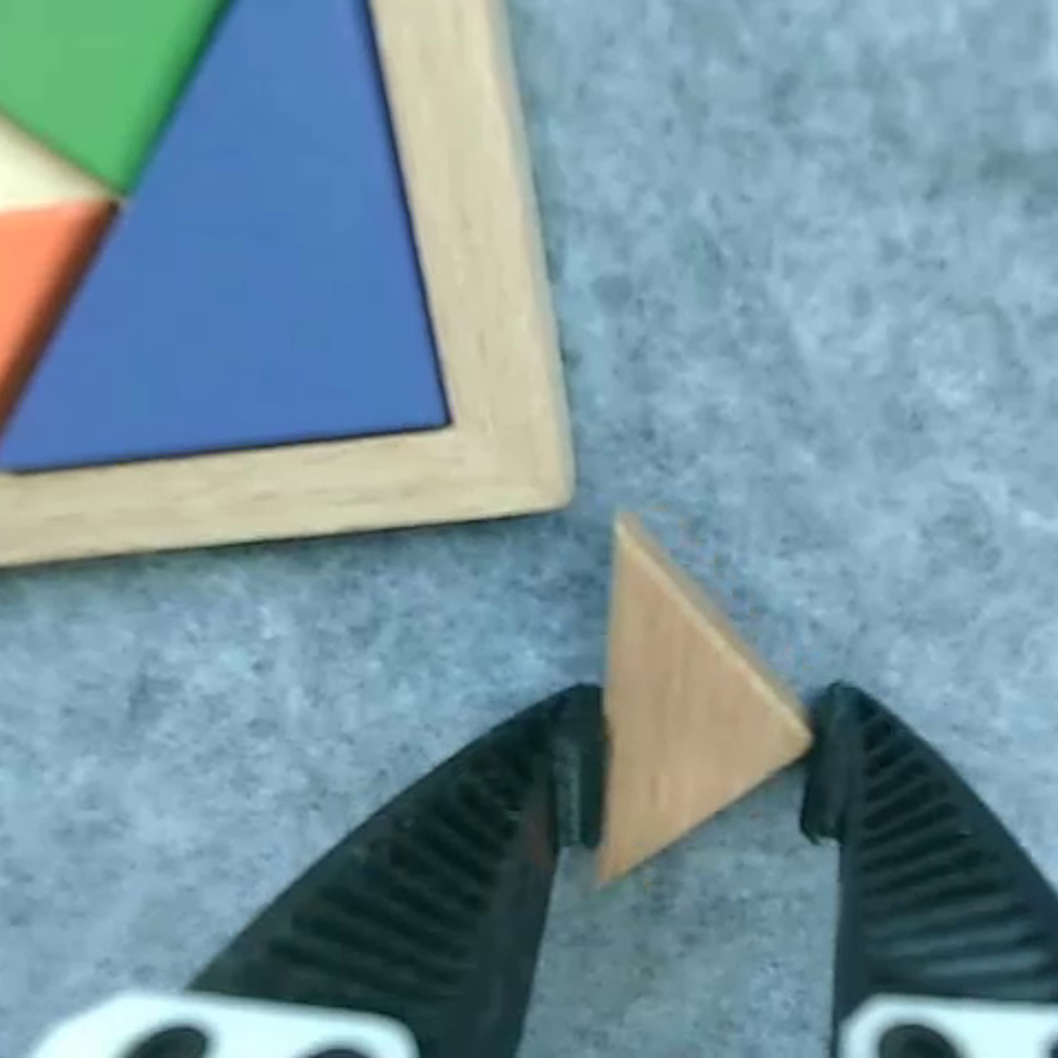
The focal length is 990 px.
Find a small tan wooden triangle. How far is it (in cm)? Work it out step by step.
Position in the image: (688, 715)
Edges: (604, 697), (800, 704)
Apparent size = √((800 - 604)² + (704 - 697)²) = 196 px
Real size ≈ 2.4 cm
Distance from the camera = focal length × real size / apparent size = 990 × 2.4 / 196 = 12.1 cm
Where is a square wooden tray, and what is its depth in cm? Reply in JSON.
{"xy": [501, 333], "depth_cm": 10.7}
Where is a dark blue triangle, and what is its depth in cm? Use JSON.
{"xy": [247, 287], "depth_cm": 10.7}
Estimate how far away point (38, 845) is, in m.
0.141
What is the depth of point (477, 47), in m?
0.097
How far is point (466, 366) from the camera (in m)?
0.109
